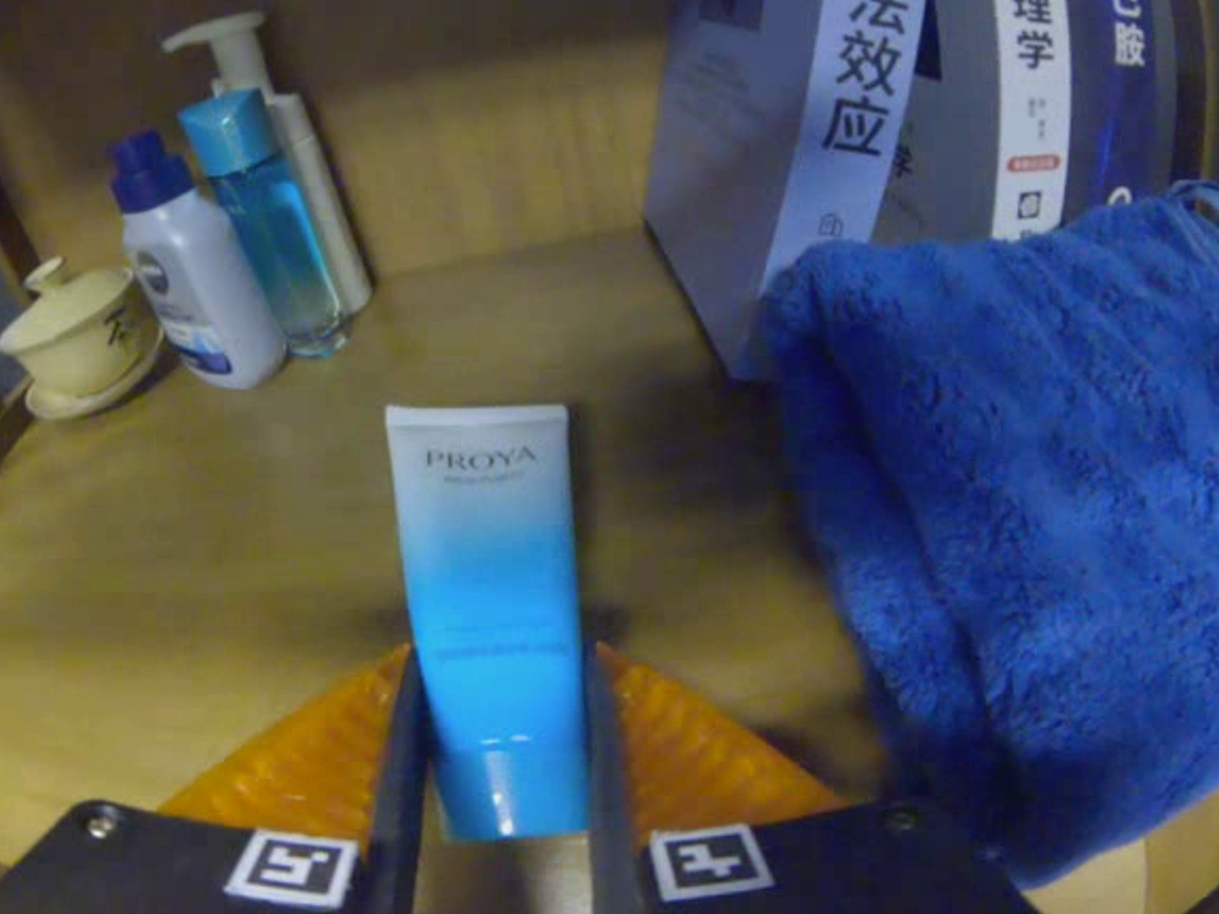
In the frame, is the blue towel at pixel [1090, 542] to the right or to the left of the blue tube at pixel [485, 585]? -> right
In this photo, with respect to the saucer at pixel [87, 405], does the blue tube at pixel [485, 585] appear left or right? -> right
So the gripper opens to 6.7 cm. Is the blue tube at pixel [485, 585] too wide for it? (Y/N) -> N
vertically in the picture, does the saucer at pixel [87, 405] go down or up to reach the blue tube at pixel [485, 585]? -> down
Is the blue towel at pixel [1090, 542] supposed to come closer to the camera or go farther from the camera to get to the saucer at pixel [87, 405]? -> farther
